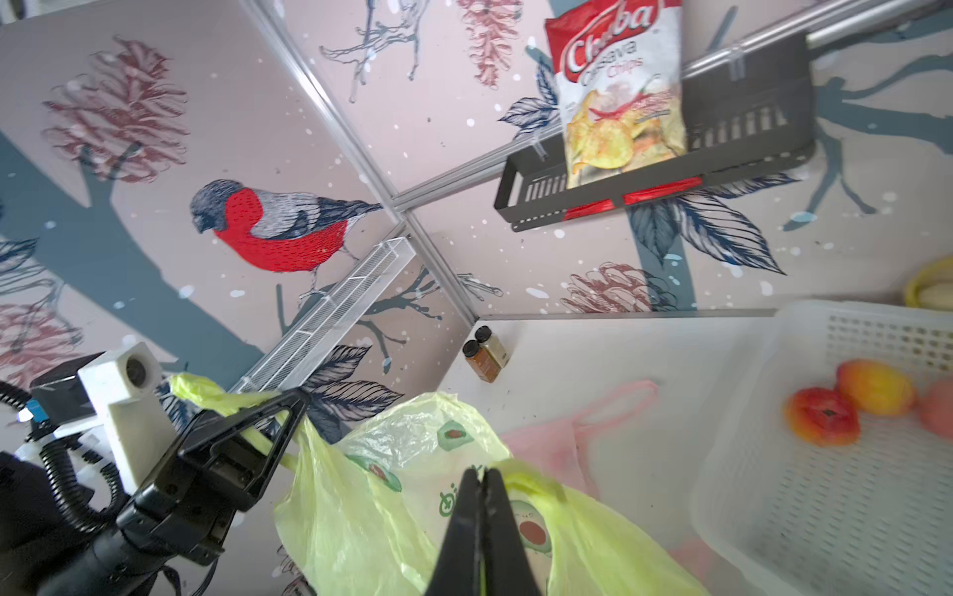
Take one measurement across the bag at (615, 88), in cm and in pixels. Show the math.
Real span ≈ 16.2 cm
Edges: (558, 96), (679, 81)
Span in pixels = sqrt((679 - 558)^2 + (96 - 81)^2) = 122 px
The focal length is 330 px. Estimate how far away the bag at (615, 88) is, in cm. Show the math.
Distance from the camera = focal length * real span / span in pixels = 330 * 16.2 / 122 = 43.8 cm
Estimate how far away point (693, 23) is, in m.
0.439
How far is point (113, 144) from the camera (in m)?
0.543
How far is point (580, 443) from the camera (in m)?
0.606
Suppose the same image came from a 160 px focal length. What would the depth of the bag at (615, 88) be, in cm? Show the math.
Distance from the camera = focal length * real span / span in pixels = 160 * 16.2 / 122 = 21.2 cm
